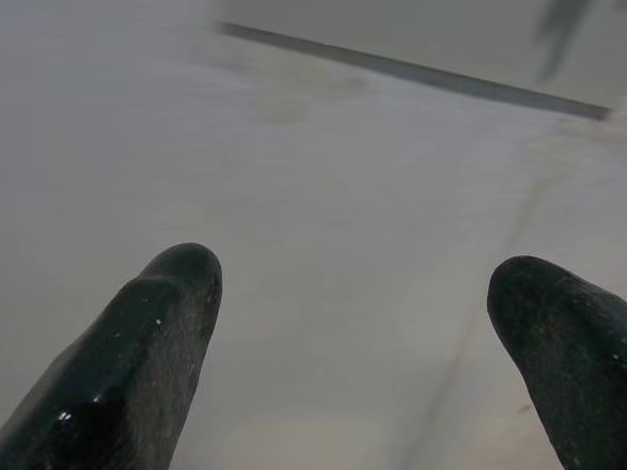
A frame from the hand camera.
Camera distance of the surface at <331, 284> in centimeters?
40.5 cm

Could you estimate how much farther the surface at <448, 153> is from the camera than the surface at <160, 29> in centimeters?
7.4 cm

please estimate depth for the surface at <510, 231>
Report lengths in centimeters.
40.1 cm

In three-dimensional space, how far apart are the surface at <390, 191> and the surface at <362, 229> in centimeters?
4.1 cm

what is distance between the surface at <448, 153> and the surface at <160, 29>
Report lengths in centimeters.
22.6 cm

